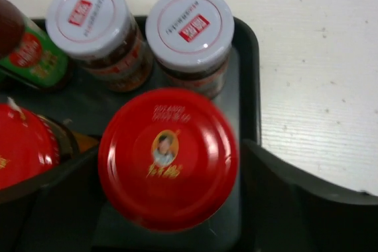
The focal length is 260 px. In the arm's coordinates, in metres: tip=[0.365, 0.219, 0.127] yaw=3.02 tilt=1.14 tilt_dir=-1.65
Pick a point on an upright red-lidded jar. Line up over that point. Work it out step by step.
Upright red-lidded jar: pixel (168, 158)
Going straight down, the gripper lands at: (175, 147)
Gap right in the image ≈ 0.003 m
Gap up in the image ≈ -0.010 m
Image right, in the arm's axes = (cos(yaw), sin(yaw)) = (cos(3.02), sin(3.02)) = (-0.993, 0.121)
Image up, in the arm's axes = (-sin(yaw), cos(yaw)) = (-0.121, -0.993)
Move = gap right × image right + gap up × image up = 0.003 × (-0.993, 0.121) + (-0.010) × (-0.121, -0.993) = (-0.002, 0.010) m
New position = tip + move = (0.365, 0.219) + (-0.002, 0.010) = (0.363, 0.229) m
Length of the move = √((-0.002)² + 0.010²) = 0.010 m
Already lined up (within 0.02 m)? 0.010 < 0.02, so yes
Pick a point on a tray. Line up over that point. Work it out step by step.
Tray: pixel (253, 85)
Going straight down, the gripper lands at: (175, 147)
Gap right in the image ≈ 0.062 m
Gap up in the image ≈ 0.067 m
Image right, in the arm's axes = (cos(yaw), sin(yaw)) = (cos(3.02), sin(3.02)) = (-0.993, 0.121)
Image up, in the arm's axes = (-sin(yaw), cos(yaw)) = (-0.121, -0.993)
Move = gap right × image right + gap up × image up = 0.062 × (-0.993, 0.121) + 0.067 × (-0.121, -0.993) = (-0.070, -0.059) m
New position = tip + move = (0.365, 0.219) + (-0.070, -0.059) = (0.295, 0.160) m
Length of the move = √((-0.070)² + (-0.059)²) = 0.092 m
Already lined up (within 0.02 m)? 0.092 ≥ 0.02, so no
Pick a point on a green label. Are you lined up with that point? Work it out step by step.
Green label: pixel (34, 58)
Going straight down, the gripper lands at: (175, 147)
Gap right in the image ≈ -0.127 m
Gap up in the image ≈ 0.086 m
Image right, in the arm's axes = (cos(yaw), sin(yaw)) = (cos(3.02), sin(3.02)) = (-0.993, 0.121)
Image up, in the arm's axes = (-sin(yaw), cos(yaw)) = (-0.121, -0.993)
Move = gap right × image right + gap up × image up = -0.127 × (-0.993, 0.121) + 0.086 × (-0.121, -0.993) = (0.116, -0.101) m
New position = tip + move = (0.365, 0.219) + (0.116, -0.101) = (0.481, 0.118) m
Length of the move = √(0.116² + (-0.101)²) = 0.154 m
Lined up (within 0.02 m)? 0.154 ≥ 0.02, so no
